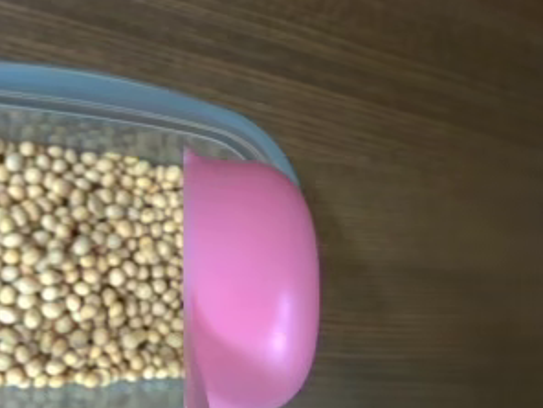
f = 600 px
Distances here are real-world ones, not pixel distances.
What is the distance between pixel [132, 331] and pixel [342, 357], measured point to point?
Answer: ~12.1 centimeters
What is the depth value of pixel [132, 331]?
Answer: ~22.9 centimeters
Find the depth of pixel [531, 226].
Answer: ~37.1 centimeters
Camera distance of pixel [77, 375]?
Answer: ~21.6 centimeters
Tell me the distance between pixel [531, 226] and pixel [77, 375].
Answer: ~28.1 centimeters
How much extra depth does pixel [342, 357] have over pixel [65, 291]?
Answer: ~8.5 centimeters
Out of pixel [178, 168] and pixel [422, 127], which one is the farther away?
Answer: Pixel [422, 127]
